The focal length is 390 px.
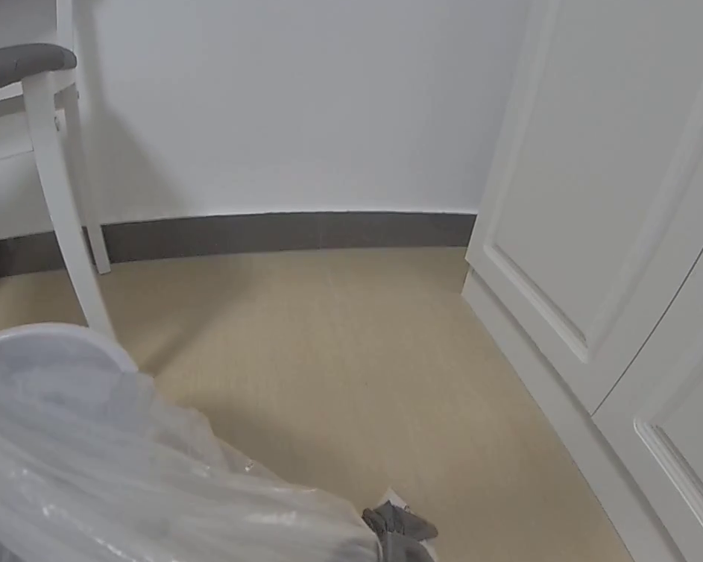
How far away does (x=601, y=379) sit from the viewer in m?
0.41

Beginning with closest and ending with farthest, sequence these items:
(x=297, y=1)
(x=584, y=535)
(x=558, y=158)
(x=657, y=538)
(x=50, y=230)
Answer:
(x=657, y=538), (x=584, y=535), (x=558, y=158), (x=297, y=1), (x=50, y=230)

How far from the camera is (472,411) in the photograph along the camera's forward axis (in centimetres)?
53.1

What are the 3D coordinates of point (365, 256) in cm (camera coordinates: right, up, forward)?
(3.3, 5.8, 89.7)

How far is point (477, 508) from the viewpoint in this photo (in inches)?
15.67

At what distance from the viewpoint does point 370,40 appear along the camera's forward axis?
679mm

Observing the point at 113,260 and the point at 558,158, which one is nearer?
the point at 558,158

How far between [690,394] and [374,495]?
0.37 m

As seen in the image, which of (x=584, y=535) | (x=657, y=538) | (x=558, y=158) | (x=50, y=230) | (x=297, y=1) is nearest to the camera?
(x=657, y=538)

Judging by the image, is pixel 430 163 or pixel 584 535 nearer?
pixel 584 535

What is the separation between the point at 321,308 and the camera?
709mm

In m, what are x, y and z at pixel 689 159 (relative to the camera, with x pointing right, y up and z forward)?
(0.326, 0.133, 0.295)

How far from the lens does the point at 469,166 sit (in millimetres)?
869

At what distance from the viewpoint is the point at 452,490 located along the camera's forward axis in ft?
1.37

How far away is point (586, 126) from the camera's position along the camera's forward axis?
0.43 meters

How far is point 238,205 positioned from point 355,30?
412 millimetres

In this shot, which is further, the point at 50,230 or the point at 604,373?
the point at 50,230

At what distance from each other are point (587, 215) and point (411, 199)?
0.49 m

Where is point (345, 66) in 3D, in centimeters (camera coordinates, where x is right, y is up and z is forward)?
(-1.5, 40.8, 69.9)

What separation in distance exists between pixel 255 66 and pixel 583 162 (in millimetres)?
567

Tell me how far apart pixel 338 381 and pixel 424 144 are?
1.790 feet

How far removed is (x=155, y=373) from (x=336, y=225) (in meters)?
0.50

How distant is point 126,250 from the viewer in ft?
2.53
